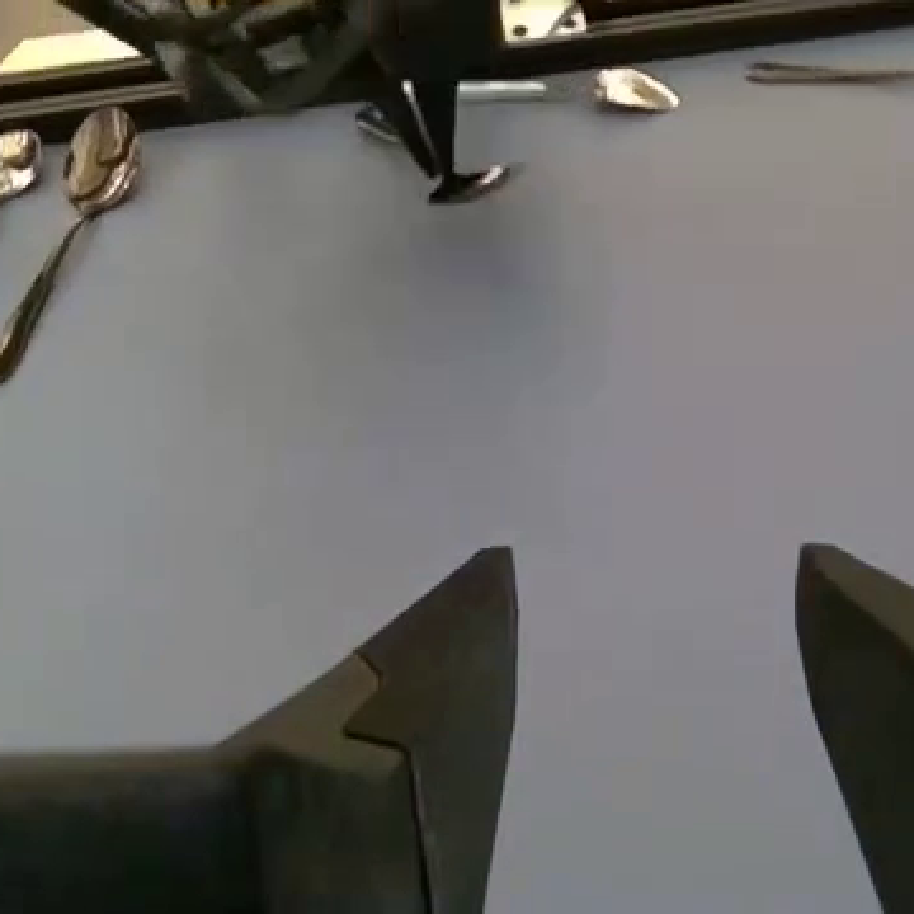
> What lateral correction lines the TCP up with the bowl at (476, 178)?
It's 6.0 cm to the left.
> how far away is the bowl at (476, 178) from the camera in this shot
I'd say 43.2 cm.
